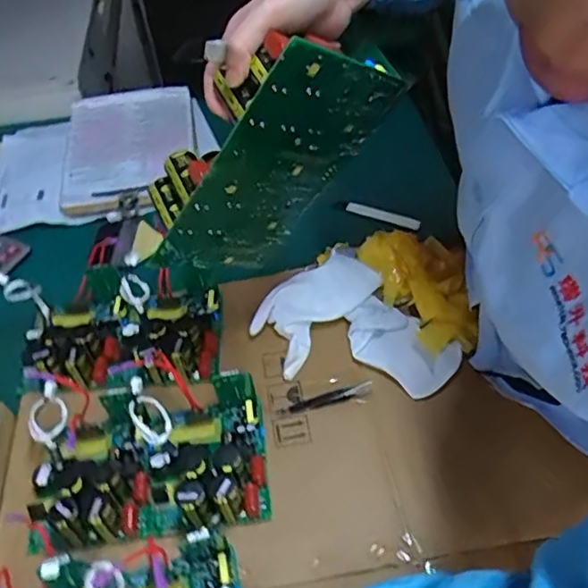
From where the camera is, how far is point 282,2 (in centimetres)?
42.2

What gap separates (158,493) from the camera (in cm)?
61.2

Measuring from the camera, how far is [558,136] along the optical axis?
0.239 metres

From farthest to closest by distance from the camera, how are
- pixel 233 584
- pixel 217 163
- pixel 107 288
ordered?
pixel 107 288 > pixel 233 584 > pixel 217 163

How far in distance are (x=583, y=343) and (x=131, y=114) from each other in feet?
3.194

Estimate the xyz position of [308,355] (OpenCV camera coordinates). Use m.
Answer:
(0.018, 0.074, 0.715)

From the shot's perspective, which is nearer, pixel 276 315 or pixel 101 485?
pixel 101 485

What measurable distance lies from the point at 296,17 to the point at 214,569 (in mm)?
478

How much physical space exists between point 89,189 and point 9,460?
1.535ft

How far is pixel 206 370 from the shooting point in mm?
703

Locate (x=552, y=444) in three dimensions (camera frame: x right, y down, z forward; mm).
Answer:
(288, 167, 659)

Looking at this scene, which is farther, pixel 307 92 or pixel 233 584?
pixel 233 584

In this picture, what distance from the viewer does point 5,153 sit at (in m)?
1.060

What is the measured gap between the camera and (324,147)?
50.7 cm

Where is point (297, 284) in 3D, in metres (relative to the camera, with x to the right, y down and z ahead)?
(0.004, -0.012, 0.744)

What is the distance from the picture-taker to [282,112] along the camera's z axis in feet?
1.469

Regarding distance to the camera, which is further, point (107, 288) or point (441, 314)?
point (107, 288)

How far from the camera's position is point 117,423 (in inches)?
25.69

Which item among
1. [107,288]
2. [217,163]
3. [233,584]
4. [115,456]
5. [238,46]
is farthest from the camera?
[107,288]

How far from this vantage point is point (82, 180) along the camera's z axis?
0.967 m

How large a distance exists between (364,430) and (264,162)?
0.398m

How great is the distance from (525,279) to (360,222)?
24.12 inches

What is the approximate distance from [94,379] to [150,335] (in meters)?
0.085
